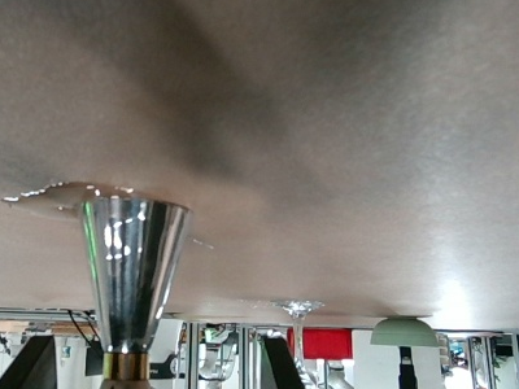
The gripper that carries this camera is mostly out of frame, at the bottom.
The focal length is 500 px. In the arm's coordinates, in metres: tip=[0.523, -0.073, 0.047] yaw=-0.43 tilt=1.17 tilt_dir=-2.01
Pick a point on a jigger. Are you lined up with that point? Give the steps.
Jigger: pixel (131, 275)
Going straight down, the gripper lands at: (156, 378)
Offset right in the picture ≈ -0.008 m
Offset up in the picture ≈ 0.011 m
Picture right, in the arm's axes = (cos(yaw), sin(yaw)) = (cos(-0.43), sin(-0.43)) = (0.909, -0.417)
Picture up, in the arm's axes = (-sin(yaw), cos(yaw)) = (0.417, 0.909)
Move = offset right · picture right + offset up · picture up = -0.008 · (0.909, -0.417) + 0.011 · (0.417, 0.909) = (-0.003, 0.013) m
New position = tip + move = (0.523, -0.073) + (-0.003, 0.013) = (0.520, -0.060) m
Distance to move = √((-0.003)² + 0.013²) = 0.013 m
Lined up (within 0.02 m)? 0.013 < 0.02, so yes
